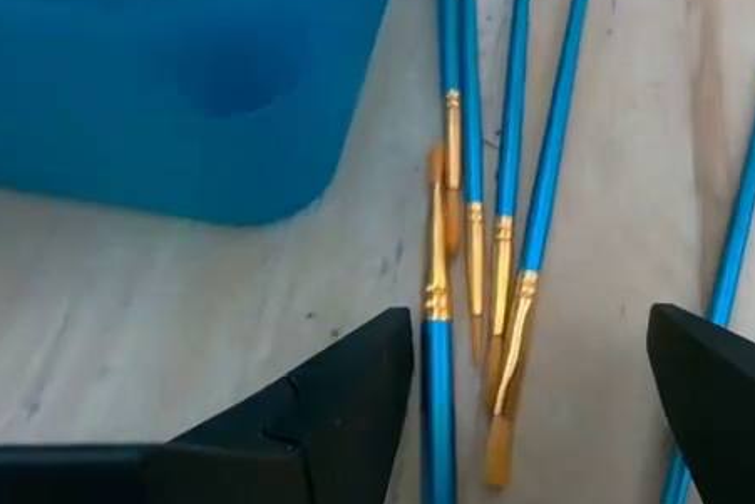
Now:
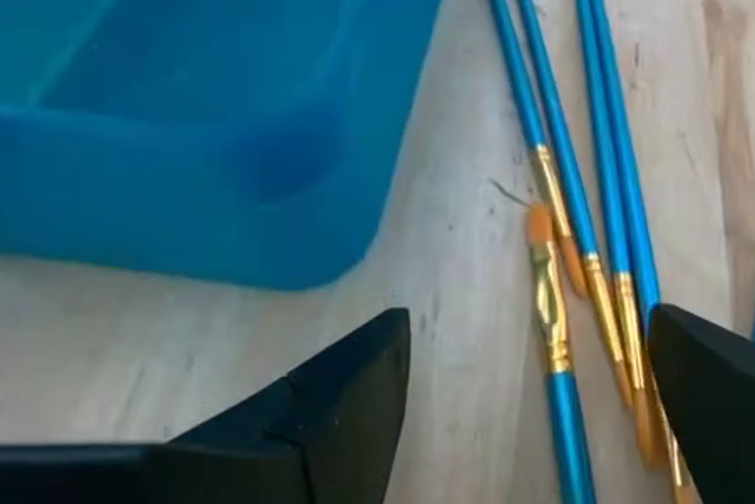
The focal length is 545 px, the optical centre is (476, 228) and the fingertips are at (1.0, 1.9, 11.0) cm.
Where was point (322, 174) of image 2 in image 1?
[284, 84]
